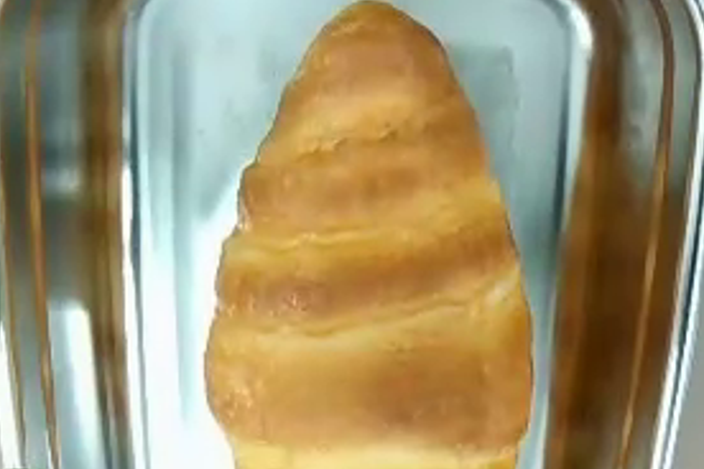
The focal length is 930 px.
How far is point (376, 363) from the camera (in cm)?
16.7
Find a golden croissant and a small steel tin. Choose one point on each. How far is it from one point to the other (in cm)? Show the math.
Golden croissant: pixel (371, 317), depth ≈ 16.7 cm
Small steel tin: pixel (14, 217), depth ≈ 16.7 cm
Offset in the image plane ≈ 6.9 cm
Depth offset = 16.7 - 16.7 = 0.0 cm
Distance = √(offset in the image plane² + depth offset²) = √(6.9² + 0.0²) = 6.9 cm
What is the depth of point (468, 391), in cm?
16.9
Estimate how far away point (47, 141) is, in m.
0.176
